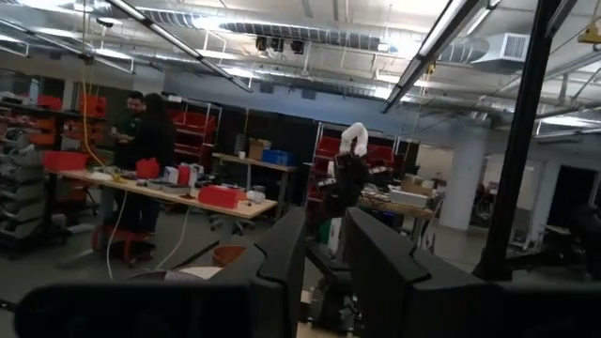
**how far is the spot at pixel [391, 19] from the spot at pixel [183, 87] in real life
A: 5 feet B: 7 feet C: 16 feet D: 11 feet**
D: 11 feet

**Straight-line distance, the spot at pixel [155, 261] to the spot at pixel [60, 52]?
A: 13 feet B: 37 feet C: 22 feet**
A: 13 feet

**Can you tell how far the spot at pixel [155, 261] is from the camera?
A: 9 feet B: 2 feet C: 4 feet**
A: 9 feet

